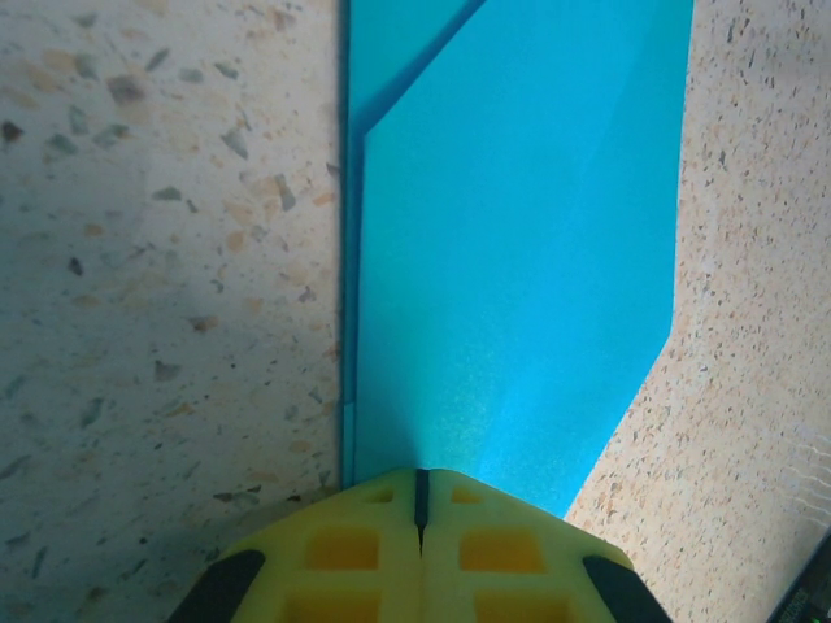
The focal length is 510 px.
* **claw alignment to the cyan-blue paper sheet at column 514, row 126:** right: 0.016 meters; up: 0.061 meters
* **the cyan-blue paper sheet at column 514, row 126 distance from viewpoint:** 0.090 meters
